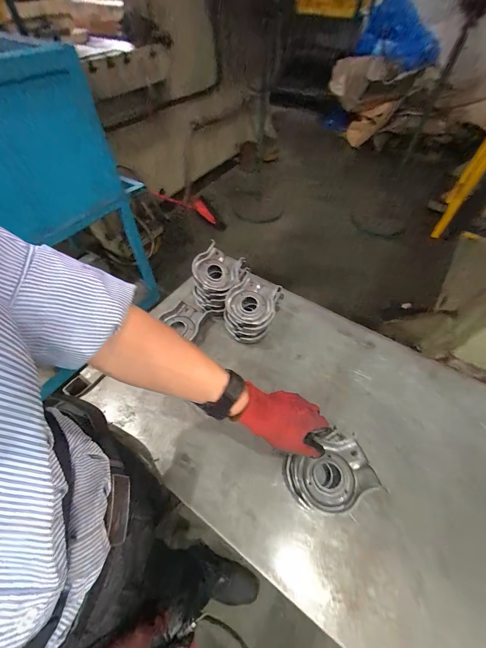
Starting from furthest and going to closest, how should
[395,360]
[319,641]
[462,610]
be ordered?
[319,641] → [395,360] → [462,610]

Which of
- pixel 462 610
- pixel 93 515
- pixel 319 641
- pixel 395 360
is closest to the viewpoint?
pixel 93 515

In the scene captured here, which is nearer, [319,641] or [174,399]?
[174,399]

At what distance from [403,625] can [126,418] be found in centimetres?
50.4

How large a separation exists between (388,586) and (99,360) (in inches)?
19.39

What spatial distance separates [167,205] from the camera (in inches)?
78.16

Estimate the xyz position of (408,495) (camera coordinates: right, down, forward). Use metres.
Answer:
(0.272, 0.281, 0.435)

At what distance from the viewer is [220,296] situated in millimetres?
604

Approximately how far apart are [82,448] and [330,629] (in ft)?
1.28

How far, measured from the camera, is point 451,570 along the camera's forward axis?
383mm

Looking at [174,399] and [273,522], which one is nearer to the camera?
[273,522]

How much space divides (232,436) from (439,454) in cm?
36.2

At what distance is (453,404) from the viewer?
50.1 cm

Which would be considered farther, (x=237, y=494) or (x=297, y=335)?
(x=297, y=335)

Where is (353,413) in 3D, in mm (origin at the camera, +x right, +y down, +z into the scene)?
(210, 169, 503)

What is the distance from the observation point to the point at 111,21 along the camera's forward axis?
144.5cm

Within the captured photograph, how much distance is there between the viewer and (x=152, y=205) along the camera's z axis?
2002mm

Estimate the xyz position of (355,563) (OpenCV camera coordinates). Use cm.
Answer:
(16.3, 34.7, 38.4)

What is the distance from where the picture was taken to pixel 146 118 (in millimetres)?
1674

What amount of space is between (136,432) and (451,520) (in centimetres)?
54.0

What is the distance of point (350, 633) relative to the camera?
338 millimetres

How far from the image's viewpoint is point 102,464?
313 millimetres

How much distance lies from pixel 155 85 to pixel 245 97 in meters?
0.59
